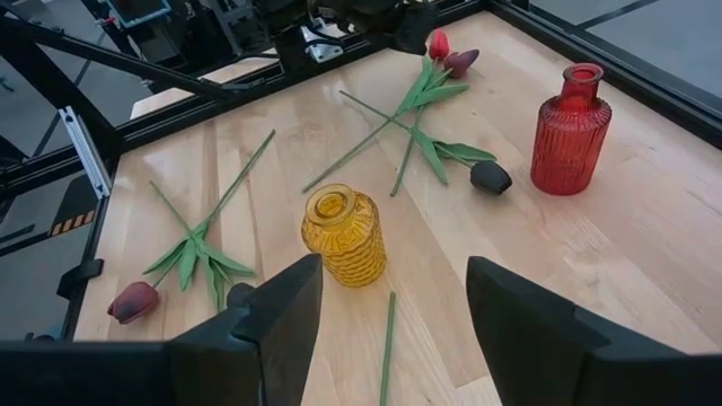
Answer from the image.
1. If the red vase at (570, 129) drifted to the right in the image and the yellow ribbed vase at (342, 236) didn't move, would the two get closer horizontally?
no
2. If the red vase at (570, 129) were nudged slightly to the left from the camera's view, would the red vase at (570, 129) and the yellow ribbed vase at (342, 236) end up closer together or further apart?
closer together
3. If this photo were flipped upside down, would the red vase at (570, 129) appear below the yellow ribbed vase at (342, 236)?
yes
